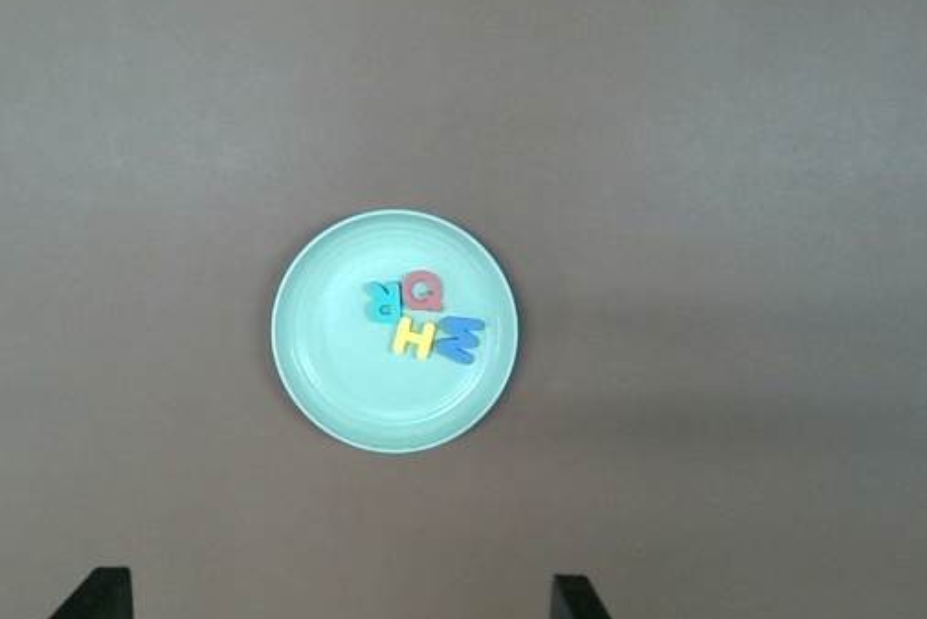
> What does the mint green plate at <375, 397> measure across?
Around 19.8 cm across.
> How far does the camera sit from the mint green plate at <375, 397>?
Maybe 60.7 cm.
